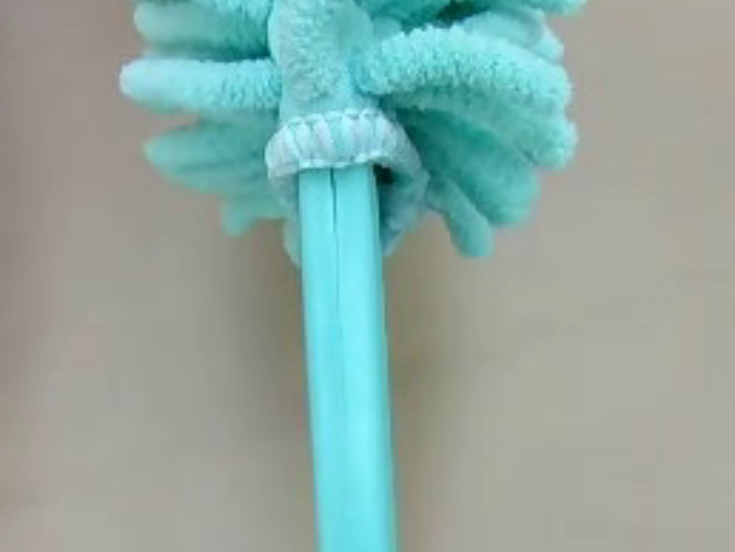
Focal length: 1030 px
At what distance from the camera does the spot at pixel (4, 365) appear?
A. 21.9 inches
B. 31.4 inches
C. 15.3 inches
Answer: C
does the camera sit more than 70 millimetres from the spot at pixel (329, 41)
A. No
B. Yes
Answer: B
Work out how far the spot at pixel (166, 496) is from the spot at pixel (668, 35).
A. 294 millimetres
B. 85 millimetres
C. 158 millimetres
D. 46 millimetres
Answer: A
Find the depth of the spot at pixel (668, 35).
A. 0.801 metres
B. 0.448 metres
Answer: B
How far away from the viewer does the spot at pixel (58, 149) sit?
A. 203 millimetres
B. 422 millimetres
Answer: B
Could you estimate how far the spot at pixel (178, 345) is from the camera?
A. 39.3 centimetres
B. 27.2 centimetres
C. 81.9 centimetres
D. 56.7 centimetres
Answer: A
